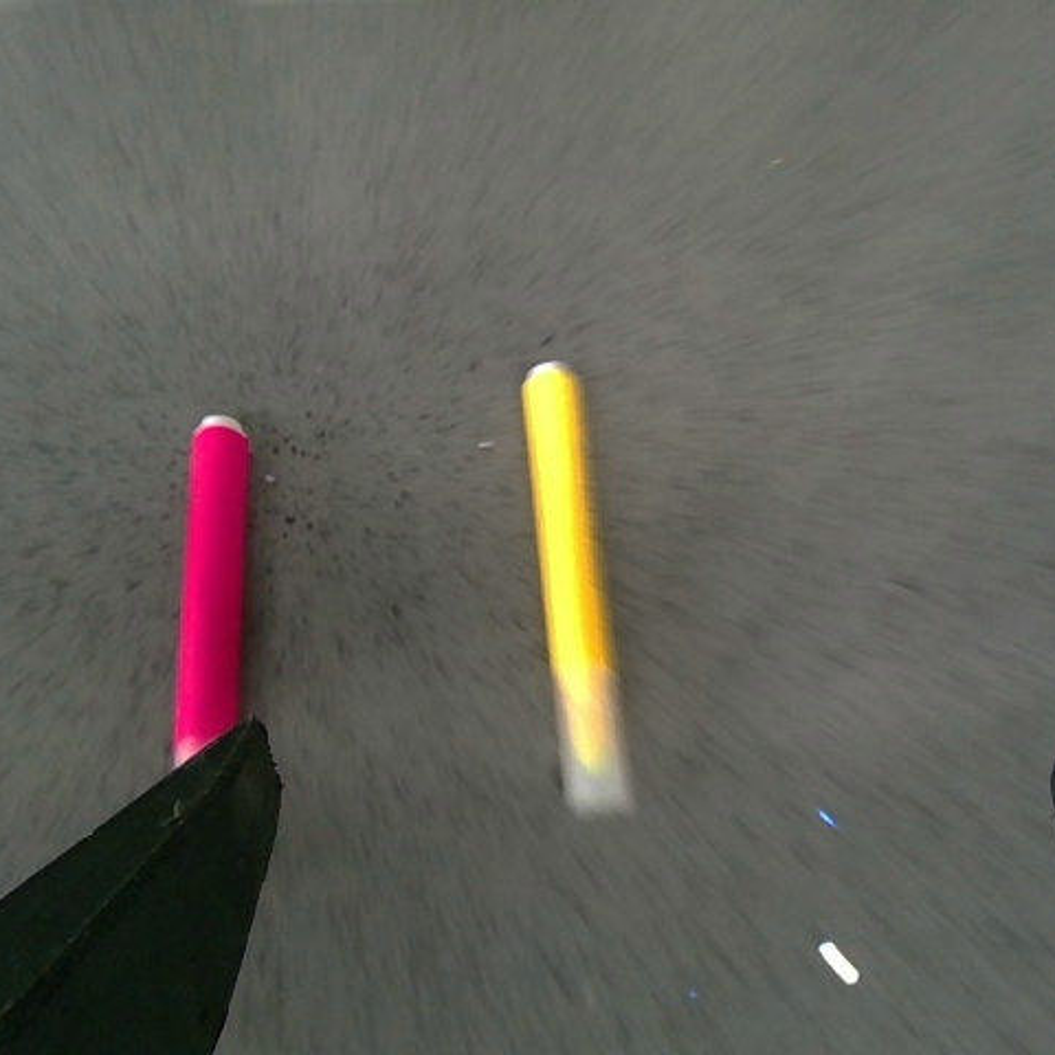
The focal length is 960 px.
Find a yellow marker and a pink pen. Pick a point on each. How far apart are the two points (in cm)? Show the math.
Yellow marker: pixel (574, 550), depth ≈ 27.5 cm
Pink pen: pixel (216, 583), depth ≈ 26.7 cm
Offset in the image plane ≈ 10.1 cm
Depth offset = 27.5 - 26.7 = 0.8 cm
Straight-line distance = √(offset in the image plane² + depth offset²) = √(10.1² + 0.8²) = 10.1 cm
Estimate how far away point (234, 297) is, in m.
0.324
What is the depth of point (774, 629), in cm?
27.7
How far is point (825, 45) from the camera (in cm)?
38.8
